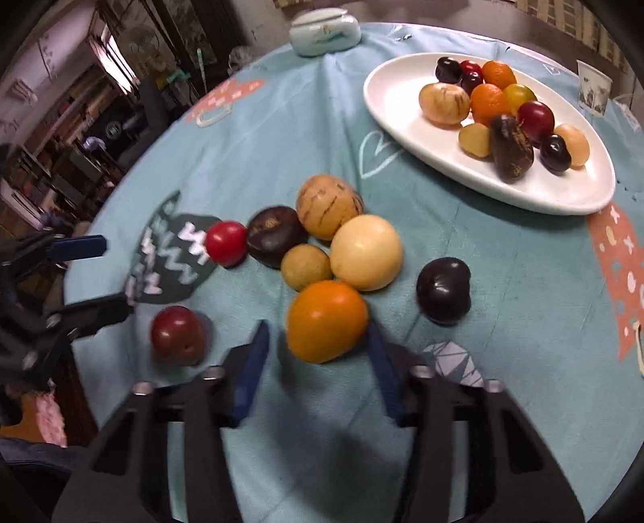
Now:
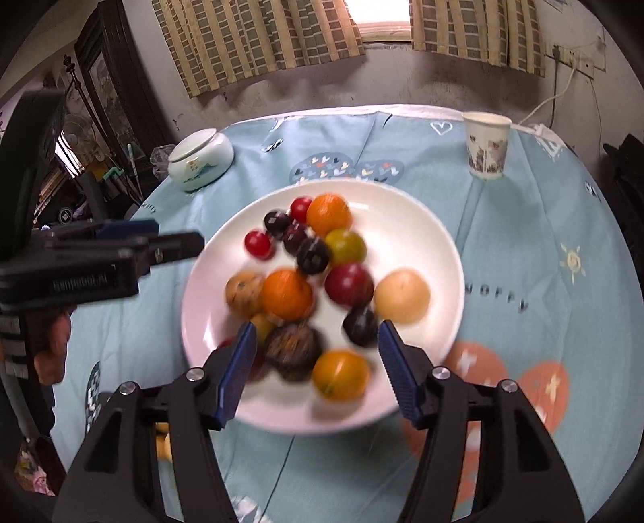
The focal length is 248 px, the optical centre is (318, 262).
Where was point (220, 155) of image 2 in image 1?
[353, 30]
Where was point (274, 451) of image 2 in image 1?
[496, 257]
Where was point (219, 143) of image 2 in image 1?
[351, 21]
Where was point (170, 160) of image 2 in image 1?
[295, 24]
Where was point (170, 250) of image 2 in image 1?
moved
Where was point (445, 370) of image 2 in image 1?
on the gripper
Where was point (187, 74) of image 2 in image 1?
out of view
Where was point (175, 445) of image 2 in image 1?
on the gripper
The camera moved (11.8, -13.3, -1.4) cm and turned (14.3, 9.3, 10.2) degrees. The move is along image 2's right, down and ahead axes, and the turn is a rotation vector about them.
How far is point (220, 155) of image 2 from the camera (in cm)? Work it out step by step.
In image 1: (353, 30)
Lens distortion: too large to triangulate
Depth ≈ 39.8 cm
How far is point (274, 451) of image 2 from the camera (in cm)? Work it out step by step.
In image 1: (496, 257)
Lens distortion: too large to triangulate
Depth ≈ 14.6 cm
